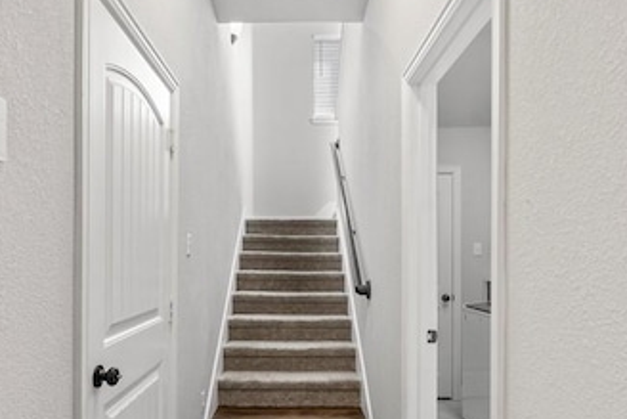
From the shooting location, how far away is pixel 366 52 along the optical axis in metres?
3.48

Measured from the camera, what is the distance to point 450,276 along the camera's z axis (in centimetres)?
488

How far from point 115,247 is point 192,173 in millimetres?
1183

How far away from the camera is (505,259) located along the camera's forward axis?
1222 millimetres

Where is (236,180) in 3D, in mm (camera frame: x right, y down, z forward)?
(-660, -224, 4630)

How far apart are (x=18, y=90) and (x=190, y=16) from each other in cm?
182

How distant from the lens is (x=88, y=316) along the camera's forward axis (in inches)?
52.5

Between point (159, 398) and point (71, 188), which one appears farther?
point (159, 398)

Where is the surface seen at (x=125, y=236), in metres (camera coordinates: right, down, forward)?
(-0.59, 0.09, 1.69)

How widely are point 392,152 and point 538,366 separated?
5.35 feet

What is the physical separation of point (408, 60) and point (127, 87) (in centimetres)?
112

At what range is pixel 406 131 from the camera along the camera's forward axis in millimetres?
2310

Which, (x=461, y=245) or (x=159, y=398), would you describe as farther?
(x=461, y=245)

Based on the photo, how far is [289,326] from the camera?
12.8 feet

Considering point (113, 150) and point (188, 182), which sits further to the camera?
point (188, 182)

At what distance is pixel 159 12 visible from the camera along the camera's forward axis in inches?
84.3

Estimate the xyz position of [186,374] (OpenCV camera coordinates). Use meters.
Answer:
(-0.60, 0.78, 2.50)

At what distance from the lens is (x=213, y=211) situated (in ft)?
11.1

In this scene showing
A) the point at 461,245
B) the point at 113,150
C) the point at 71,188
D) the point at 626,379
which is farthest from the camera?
the point at 461,245

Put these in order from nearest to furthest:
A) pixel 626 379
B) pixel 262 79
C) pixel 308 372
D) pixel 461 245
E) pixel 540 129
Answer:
pixel 626 379
pixel 540 129
pixel 308 372
pixel 461 245
pixel 262 79

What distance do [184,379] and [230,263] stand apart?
1.74m

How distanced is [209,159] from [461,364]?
2718 millimetres

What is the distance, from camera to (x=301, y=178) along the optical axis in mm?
5957
